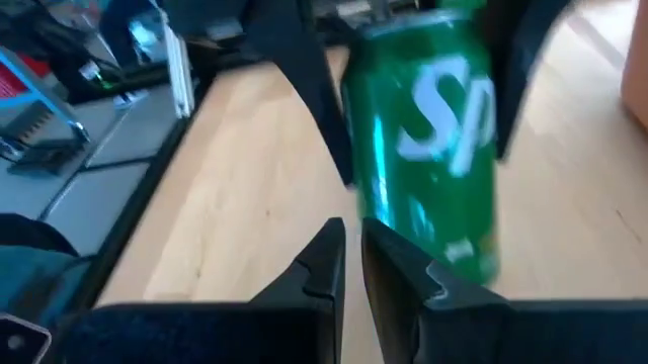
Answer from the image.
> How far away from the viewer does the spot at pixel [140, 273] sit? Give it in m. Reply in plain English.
The spot at pixel [140, 273] lies at roughly 0.284 m from the camera.
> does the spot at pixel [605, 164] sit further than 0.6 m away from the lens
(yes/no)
no
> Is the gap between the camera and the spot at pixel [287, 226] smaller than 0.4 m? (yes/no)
yes
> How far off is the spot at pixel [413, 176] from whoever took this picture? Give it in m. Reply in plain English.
The distance between the lens and the spot at pixel [413, 176] is 0.130 m.
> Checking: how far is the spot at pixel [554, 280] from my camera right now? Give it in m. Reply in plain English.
The distance from the camera to the spot at pixel [554, 280] comes out to 0.195 m.
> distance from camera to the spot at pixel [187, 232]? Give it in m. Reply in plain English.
The distance from the camera to the spot at pixel [187, 232] comes out to 0.305 m.
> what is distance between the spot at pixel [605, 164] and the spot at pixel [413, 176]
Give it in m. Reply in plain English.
The real-world distance between the spot at pixel [605, 164] and the spot at pixel [413, 176] is approximately 0.205 m.
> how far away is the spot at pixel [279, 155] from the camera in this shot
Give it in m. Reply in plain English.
The z-distance from the camera to the spot at pixel [279, 155] is 0.349 m.
